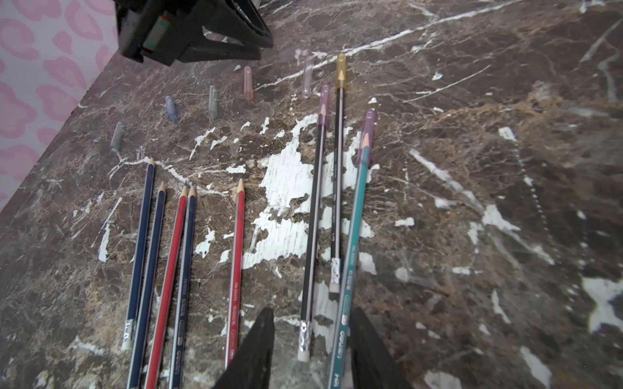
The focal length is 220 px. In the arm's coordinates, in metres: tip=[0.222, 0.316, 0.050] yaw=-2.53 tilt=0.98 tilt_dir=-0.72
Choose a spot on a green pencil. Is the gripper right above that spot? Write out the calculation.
Green pencil: at (364, 156)
Spot straight below the gripper: (332, 318)
Offset right in the image ~ 0.030 m
Offset up in the image ~ 0.099 m
Image right, in the arm's axes = (cos(yaw), sin(yaw)) = (cos(-2.53), sin(-2.53)) = (-0.819, -0.574)
Image up, in the arm's axes = (-sin(yaw), cos(yaw)) = (0.574, -0.819)
Move = offset right * image right + offset up * image up = 0.030 * (-0.819, -0.574) + 0.099 * (0.574, -0.819) = (0.032, -0.098) m
Target = tip + move = (0.222, 0.316) + (0.032, -0.098) = (0.254, 0.218) m
Distance to move = sqrt(0.032**2 + (-0.098)**2) = 0.103 m
Lined up (within 0.02 m)? 0.103 >= 0.02, so no
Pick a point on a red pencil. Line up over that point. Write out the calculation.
Red pencil: at (167, 287)
Spot straight below the gripper: (332, 318)
Offset right in the image ~ -0.132 m
Offset up in the image ~ 0.019 m
Image right, in the arm's axes = (cos(yaw), sin(yaw)) = (cos(-2.53), sin(-2.53)) = (-0.819, -0.574)
Image up, in the arm's axes = (-sin(yaw), cos(yaw)) = (0.574, -0.819)
Move = offset right * image right + offset up * image up = -0.132 * (-0.819, -0.574) + 0.019 * (0.574, -0.819) = (0.119, 0.060) m
Target = tip + move = (0.222, 0.316) + (0.119, 0.060) = (0.341, 0.376) m
Distance to move = sqrt(0.119**2 + 0.060**2) = 0.133 m
Lined up to begin with (within 0.02 m)? 0.133 >= 0.02, so no
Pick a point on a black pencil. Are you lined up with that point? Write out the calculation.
Black pencil: at (143, 220)
Spot straight below the gripper: (332, 318)
Offset right in the image ~ -0.184 m
Offset up in the image ~ 0.078 m
Image right, in the arm's axes = (cos(yaw), sin(yaw)) = (cos(-2.53), sin(-2.53)) = (-0.819, -0.574)
Image up, in the arm's axes = (-sin(yaw), cos(yaw)) = (0.574, -0.819)
Move = offset right * image right + offset up * image up = -0.184 * (-0.819, -0.574) + 0.078 * (0.574, -0.819) = (0.195, 0.042) m
Target = tip + move = (0.222, 0.316) + (0.195, 0.042) = (0.417, 0.358) m
Distance to move = sqrt(0.195**2 + 0.042**2) = 0.199 m
Lined up (within 0.02 m)? 0.199 >= 0.02, so no
